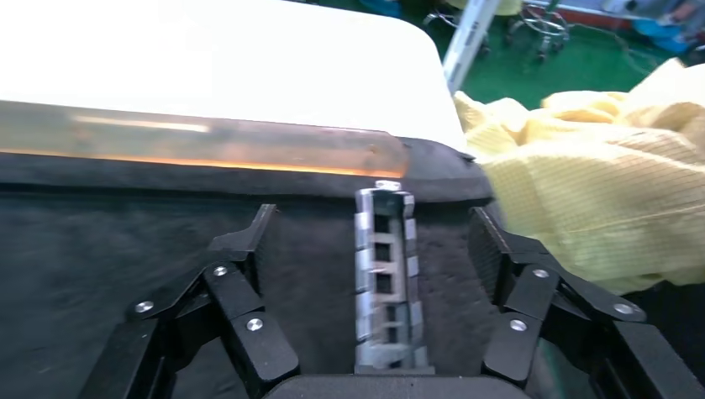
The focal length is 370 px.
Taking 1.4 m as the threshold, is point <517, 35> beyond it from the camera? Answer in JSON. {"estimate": true}
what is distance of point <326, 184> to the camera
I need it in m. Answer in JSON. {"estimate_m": 0.252}
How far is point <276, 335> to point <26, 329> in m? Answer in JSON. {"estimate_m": 0.170}
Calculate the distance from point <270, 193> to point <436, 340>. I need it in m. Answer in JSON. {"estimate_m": 0.137}
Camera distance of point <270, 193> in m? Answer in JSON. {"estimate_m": 0.240}
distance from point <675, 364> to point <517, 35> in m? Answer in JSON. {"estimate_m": 2.648}
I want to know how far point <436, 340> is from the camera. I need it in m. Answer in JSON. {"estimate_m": 0.211}
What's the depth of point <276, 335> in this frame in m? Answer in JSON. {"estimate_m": 0.083}
